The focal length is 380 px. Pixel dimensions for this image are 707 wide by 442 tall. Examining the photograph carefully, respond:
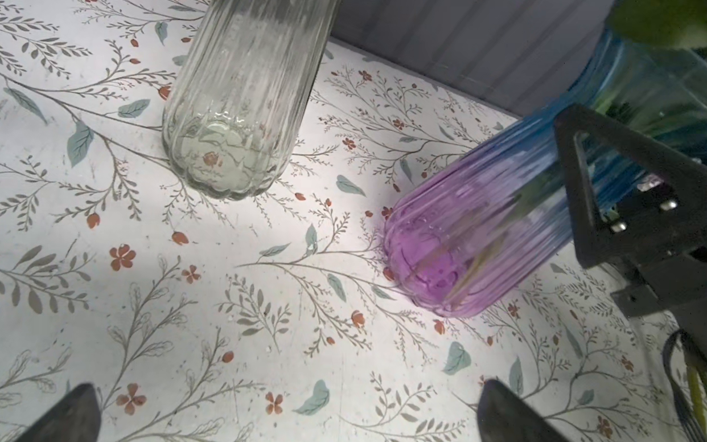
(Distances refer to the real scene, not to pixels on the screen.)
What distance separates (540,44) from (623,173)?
16.14 inches

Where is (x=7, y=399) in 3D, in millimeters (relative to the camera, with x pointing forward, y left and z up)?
(171, 171, -84)

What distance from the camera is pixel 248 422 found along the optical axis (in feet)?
0.749

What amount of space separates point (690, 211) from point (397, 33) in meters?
0.426

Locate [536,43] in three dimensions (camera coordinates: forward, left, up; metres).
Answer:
(0.570, -0.251, 0.236)

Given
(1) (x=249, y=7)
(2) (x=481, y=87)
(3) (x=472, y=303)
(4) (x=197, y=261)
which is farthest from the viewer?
(2) (x=481, y=87)

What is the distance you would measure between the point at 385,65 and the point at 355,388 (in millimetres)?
389

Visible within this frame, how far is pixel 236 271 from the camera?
26.6cm

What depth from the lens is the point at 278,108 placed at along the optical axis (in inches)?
9.23

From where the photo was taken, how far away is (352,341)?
0.291 m

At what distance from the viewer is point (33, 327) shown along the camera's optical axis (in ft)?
0.615

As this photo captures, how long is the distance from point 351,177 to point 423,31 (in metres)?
0.282

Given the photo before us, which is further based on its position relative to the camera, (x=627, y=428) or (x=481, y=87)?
(x=481, y=87)

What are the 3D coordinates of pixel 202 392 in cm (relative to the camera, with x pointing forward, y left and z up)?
(22.1, 8.9, -9.4)

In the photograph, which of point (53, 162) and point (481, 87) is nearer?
point (53, 162)

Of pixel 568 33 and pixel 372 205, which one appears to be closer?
pixel 372 205

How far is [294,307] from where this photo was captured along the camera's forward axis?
0.278 meters

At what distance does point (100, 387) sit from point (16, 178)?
5.41 inches

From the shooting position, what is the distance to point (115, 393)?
7.75 inches

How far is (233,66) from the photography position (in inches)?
8.08

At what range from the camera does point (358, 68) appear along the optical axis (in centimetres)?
47.8

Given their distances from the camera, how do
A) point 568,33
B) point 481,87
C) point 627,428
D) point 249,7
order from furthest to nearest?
1. point 481,87
2. point 568,33
3. point 627,428
4. point 249,7

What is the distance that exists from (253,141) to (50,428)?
0.196 metres
